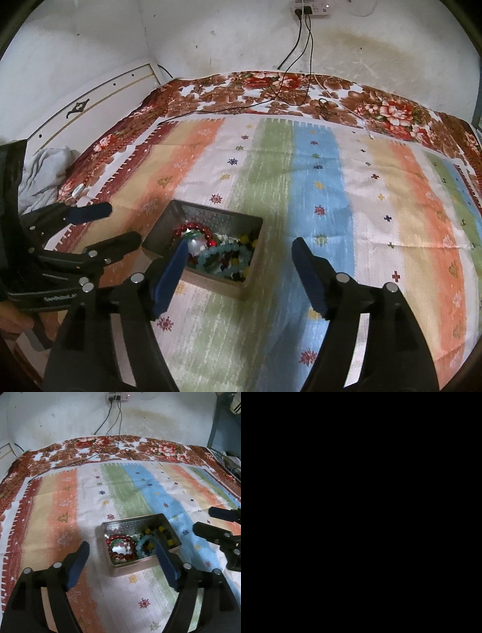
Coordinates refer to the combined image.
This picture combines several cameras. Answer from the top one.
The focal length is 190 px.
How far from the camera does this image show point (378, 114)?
1.807 feet

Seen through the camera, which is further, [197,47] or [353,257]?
[197,47]

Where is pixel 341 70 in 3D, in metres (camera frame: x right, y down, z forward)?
(0.489, -0.606, 0.649)

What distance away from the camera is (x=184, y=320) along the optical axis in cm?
19.6

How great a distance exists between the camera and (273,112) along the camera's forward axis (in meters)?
0.584

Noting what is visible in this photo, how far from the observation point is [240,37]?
0.698 metres

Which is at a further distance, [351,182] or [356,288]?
[351,182]

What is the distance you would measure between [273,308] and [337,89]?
842 millimetres

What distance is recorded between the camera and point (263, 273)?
9.37 inches

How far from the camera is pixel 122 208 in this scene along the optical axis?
347mm

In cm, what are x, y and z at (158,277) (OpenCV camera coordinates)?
(-4.0, 4.0, 7.7)

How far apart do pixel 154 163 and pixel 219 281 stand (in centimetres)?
38.2

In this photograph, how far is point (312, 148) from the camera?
1.410 ft

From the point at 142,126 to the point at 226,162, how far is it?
46.2 cm

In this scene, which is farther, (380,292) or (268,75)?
(268,75)

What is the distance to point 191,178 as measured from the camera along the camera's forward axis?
385mm

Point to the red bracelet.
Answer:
(192, 225)

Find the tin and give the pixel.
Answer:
[210, 211]

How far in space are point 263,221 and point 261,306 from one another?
0.367 ft
